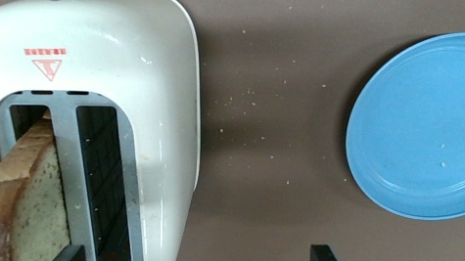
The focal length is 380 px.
Moving the toaster at (101, 57) which way, right or left, would make it less off-centre in the picture?
Options: right | left
right
If you numbered the slice at (19, 222) and the toaster at (101, 57) from left to right, which would get number 1: the slice at (19, 222) or the toaster at (101, 57)?
Options: the slice | the toaster
the slice
